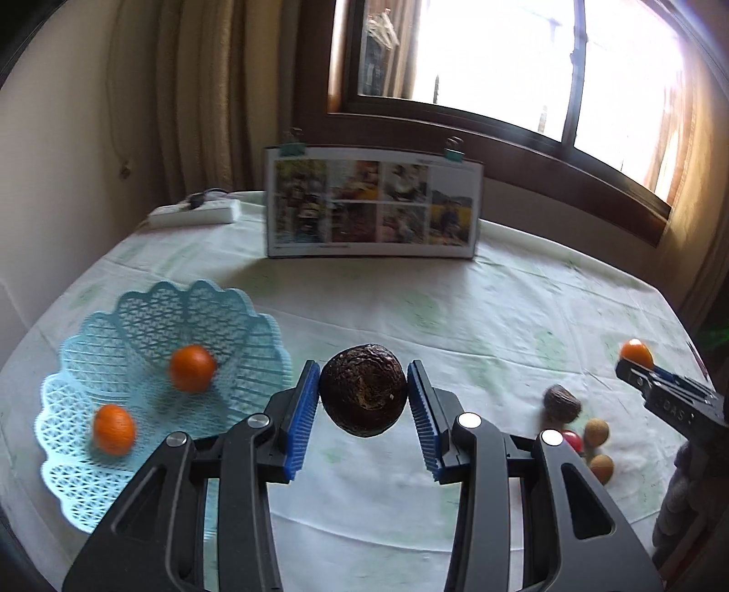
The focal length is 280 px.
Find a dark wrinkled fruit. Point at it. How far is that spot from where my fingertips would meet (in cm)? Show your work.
Where the fingertips would meet: pixel (361, 372), depth ≈ 13.1 cm
Dark wrinkled fruit: pixel (363, 390), depth ≈ 10.2 cm
Forward = object depth − fingertip depth = 10.2 − 13.1 = -2.9 cm
Right of the fingertips ≈ 0.1 cm
Down from the fingertips ≈ 0.0 cm
Total distance = √(forward² + right² + down²) = √((-2.9)² + 0.1² + 0.0²) = 2.9 cm
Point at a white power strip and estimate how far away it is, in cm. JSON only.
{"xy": [194, 213], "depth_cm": 40.6}
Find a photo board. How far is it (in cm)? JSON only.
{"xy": [374, 208], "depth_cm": 34.3}
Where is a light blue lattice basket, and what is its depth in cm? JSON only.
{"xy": [136, 318], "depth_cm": 19.2}
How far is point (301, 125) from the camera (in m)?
0.680
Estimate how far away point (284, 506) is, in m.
0.134
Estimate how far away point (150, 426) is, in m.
0.152
